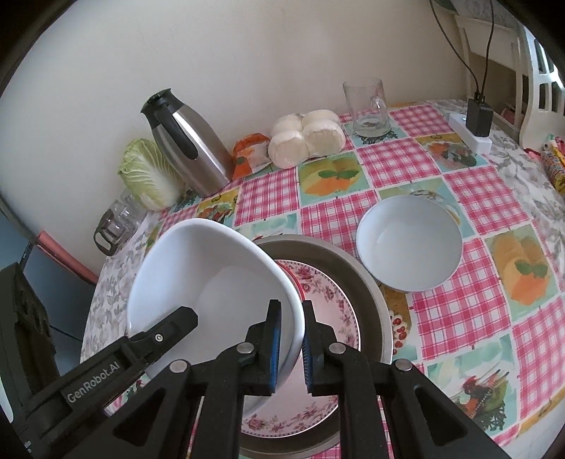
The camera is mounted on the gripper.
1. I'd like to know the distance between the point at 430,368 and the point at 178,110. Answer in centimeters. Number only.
57.2
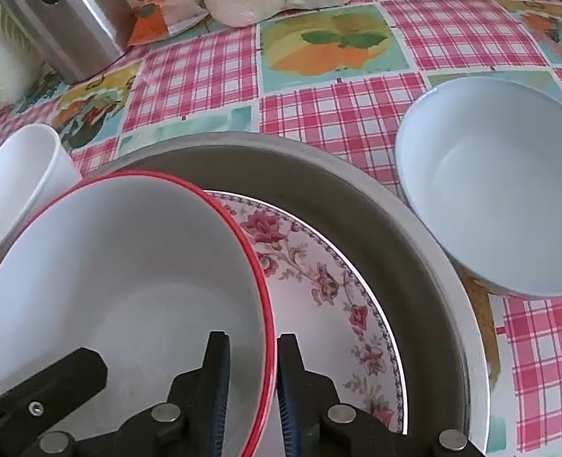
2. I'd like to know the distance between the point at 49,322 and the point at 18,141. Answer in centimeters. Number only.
19.6
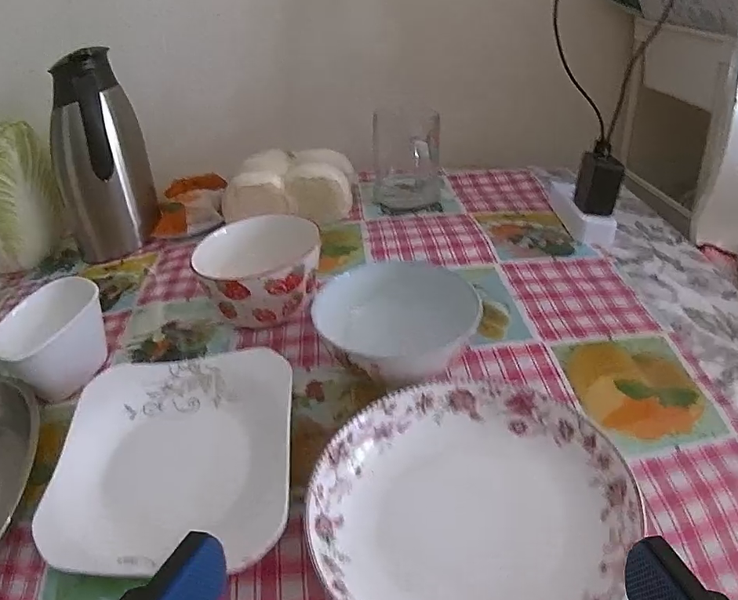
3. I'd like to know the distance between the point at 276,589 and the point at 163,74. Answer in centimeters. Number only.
70.0
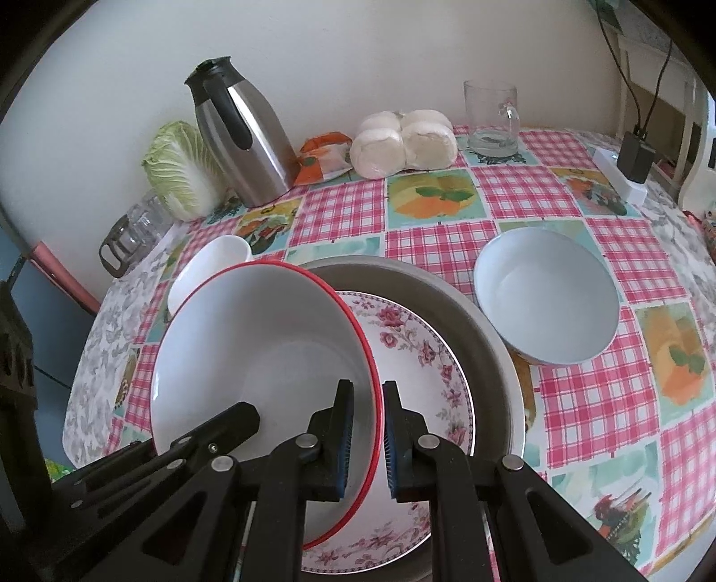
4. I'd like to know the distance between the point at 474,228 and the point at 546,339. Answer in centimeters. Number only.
15.2
